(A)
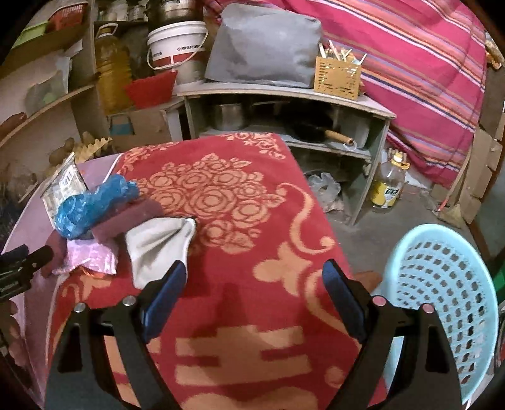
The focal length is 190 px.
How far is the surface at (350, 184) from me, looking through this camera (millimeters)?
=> The camera is 842 mm from the surface at (350, 184).
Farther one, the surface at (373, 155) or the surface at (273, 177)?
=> The surface at (373, 155), by depth.
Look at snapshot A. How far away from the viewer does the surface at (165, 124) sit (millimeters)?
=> Approximately 552 mm.
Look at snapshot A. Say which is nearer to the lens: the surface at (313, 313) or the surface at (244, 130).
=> Pretty sure it's the surface at (313, 313).
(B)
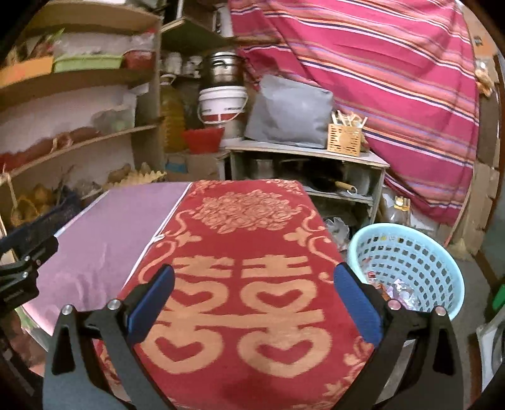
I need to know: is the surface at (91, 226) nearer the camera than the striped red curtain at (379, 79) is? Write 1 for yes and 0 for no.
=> 1
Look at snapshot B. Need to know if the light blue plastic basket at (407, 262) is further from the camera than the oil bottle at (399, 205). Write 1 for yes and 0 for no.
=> 0
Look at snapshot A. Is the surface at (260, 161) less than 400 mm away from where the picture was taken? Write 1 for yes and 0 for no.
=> 1
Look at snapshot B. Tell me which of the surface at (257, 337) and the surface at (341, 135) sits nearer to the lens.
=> The surface at (257, 337) is in front.
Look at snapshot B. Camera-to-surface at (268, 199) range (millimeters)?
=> Approximately 491 mm.
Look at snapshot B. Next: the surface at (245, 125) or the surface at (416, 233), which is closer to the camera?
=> That's the surface at (416, 233).
